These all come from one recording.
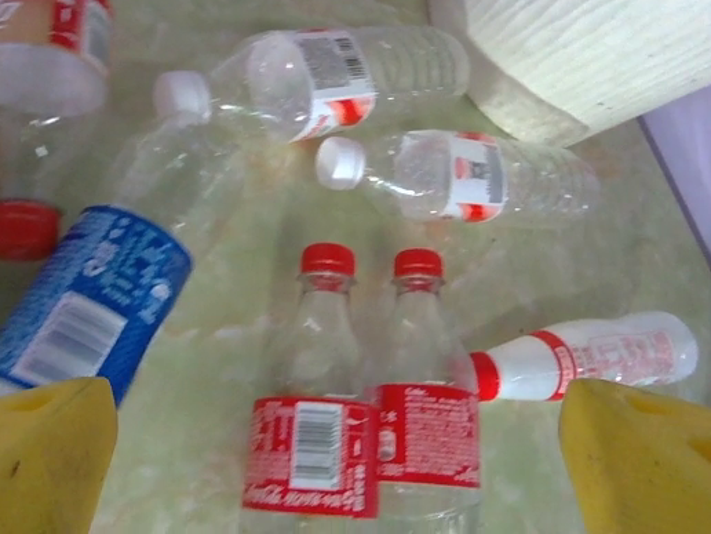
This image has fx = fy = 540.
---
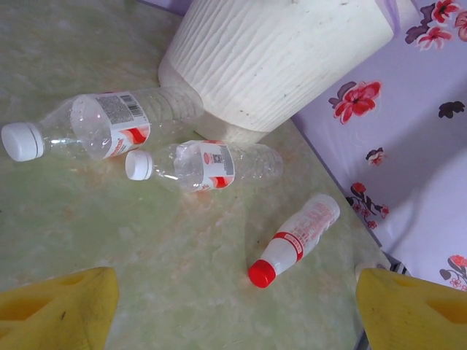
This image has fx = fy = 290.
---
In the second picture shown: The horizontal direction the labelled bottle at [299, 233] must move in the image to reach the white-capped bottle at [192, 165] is left.
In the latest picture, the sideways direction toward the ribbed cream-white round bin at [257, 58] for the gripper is right.
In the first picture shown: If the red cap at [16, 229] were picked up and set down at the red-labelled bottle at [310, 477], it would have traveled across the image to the right.
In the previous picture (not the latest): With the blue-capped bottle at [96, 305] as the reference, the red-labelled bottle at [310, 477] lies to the right in the picture.
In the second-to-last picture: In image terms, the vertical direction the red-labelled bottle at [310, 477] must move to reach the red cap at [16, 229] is up.
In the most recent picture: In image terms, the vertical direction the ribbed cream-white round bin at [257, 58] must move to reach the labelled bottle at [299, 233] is down.
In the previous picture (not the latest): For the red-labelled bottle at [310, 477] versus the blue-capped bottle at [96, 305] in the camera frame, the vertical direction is down.
